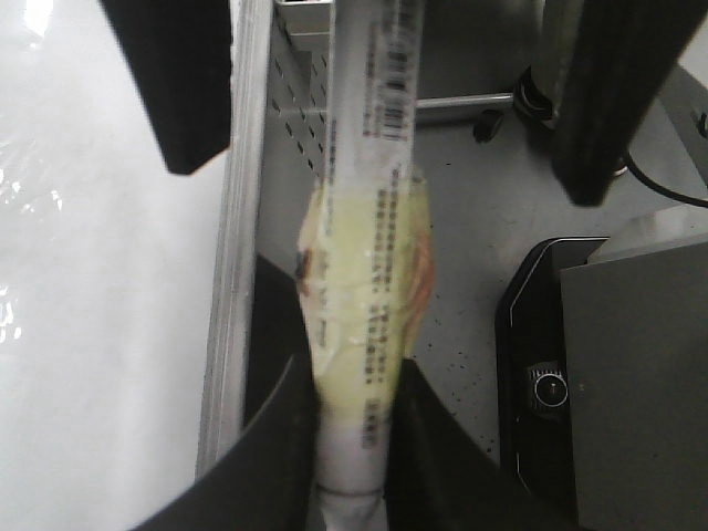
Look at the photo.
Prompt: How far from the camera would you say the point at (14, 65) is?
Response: ~22.5 cm

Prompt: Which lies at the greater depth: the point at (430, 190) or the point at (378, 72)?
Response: The point at (430, 190)

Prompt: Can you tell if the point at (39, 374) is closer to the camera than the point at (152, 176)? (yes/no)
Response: Yes

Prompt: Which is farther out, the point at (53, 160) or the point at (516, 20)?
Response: The point at (516, 20)

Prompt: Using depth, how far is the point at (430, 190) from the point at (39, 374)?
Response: ~100.6 cm

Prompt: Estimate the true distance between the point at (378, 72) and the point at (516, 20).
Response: ~125.4 cm

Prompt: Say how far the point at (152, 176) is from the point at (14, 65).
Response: ~6.8 cm

